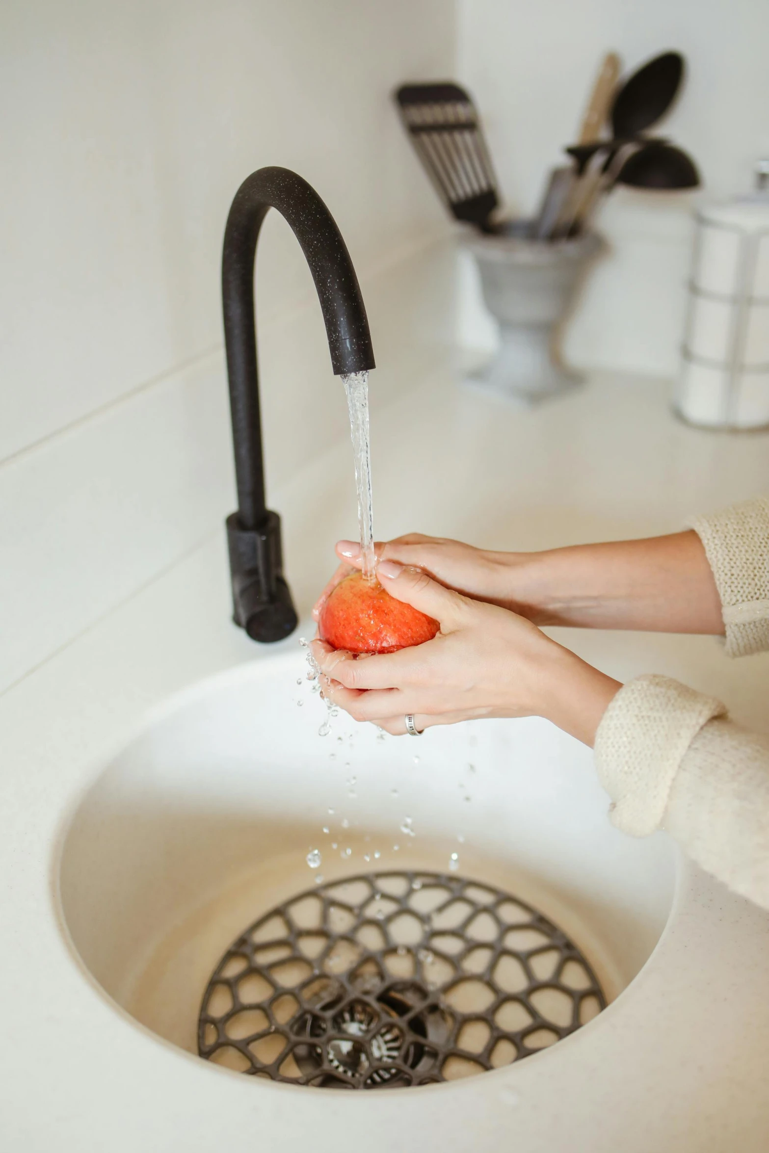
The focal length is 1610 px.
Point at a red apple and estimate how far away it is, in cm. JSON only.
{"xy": [371, 618], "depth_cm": 99.0}
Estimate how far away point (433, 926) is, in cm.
109.9
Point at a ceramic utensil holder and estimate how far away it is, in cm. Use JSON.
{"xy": [528, 307], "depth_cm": 140.8}
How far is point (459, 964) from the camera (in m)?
1.070
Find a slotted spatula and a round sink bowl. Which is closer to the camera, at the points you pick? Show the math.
Slotted spatula: at (451, 147), depth ≈ 138.9 cm
Round sink bowl: at (369, 797), depth ≈ 115.6 cm
Depths: 115.6 < 138.9
Closer to the camera: round sink bowl
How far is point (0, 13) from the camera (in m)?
0.969
